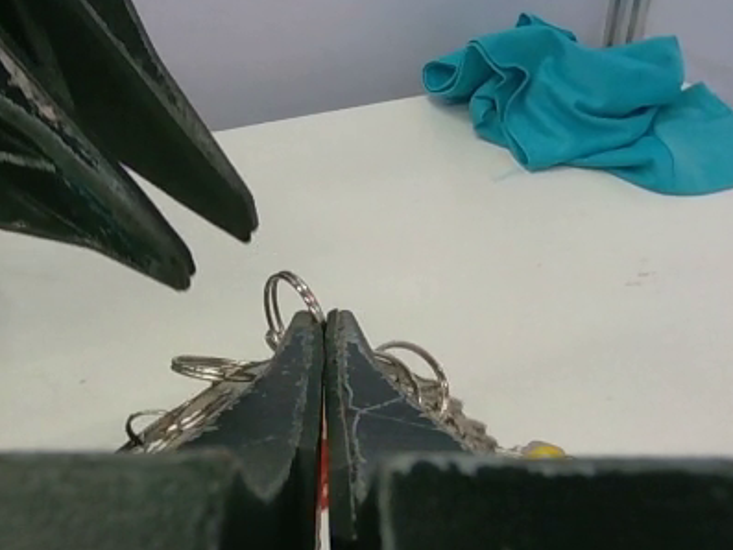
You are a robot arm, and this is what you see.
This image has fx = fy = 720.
the point at (x=456, y=24) vs the point at (x=684, y=334) farther: the point at (x=456, y=24)
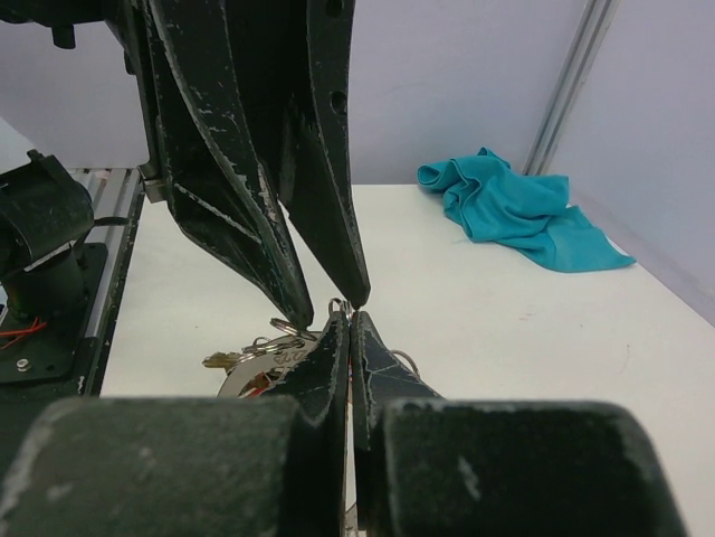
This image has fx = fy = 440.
the point at (x=539, y=71) vs the point at (x=601, y=297) farther: the point at (x=539, y=71)
